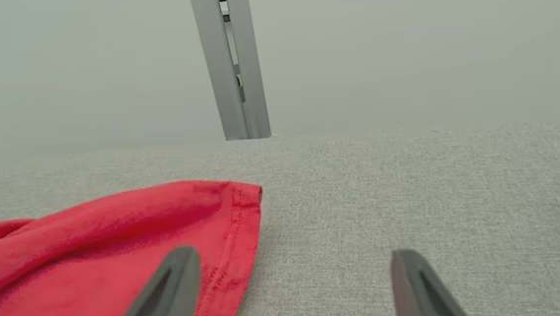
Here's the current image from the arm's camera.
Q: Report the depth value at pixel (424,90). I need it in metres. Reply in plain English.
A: The camera is separated from pixel (424,90) by 0.716 m.
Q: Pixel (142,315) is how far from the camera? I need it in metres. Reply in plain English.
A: Seen from the camera, pixel (142,315) lies at a depth of 0.086 m.
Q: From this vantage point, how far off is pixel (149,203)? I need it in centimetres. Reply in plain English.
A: Pixel (149,203) appears at a camera distance of 26.6 cm.
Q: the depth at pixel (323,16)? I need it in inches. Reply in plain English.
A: Pixel (323,16) sits 27.2 in from the camera.
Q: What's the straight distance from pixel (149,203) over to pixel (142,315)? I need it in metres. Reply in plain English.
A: Pixel (149,203) and pixel (142,315) sit about 0.186 m from each other.
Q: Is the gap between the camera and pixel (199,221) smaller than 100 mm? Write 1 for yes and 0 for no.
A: 0
